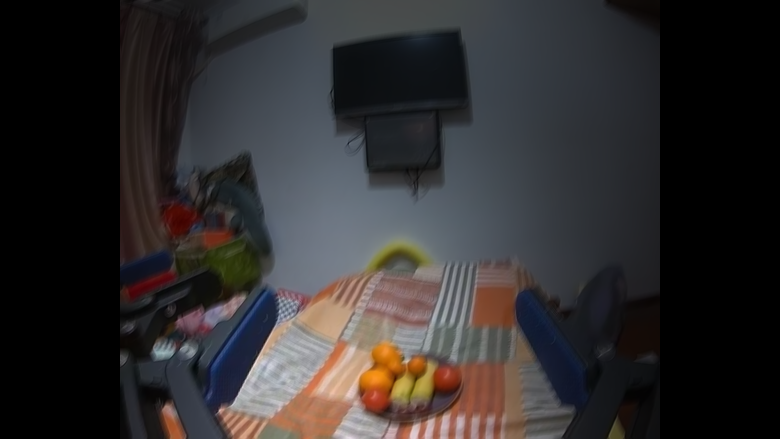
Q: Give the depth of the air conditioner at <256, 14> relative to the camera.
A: ~1375 mm.
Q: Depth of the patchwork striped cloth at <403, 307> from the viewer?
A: ~734 mm.
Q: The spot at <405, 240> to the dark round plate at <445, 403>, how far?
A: ~1197 mm.
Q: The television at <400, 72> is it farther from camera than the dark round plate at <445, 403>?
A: Yes.
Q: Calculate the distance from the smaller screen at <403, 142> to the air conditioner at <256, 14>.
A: ~1370 mm.
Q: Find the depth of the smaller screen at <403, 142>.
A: ~1401 mm.
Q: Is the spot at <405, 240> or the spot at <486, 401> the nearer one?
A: The spot at <486, 401>.
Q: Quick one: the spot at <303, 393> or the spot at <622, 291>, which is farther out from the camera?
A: The spot at <622, 291>.
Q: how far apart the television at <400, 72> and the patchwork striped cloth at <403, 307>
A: ~1166 mm.
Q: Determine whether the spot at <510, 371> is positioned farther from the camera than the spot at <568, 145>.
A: No.
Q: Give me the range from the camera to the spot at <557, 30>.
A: ~1151 mm.
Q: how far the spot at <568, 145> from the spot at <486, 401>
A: ~1390 mm.
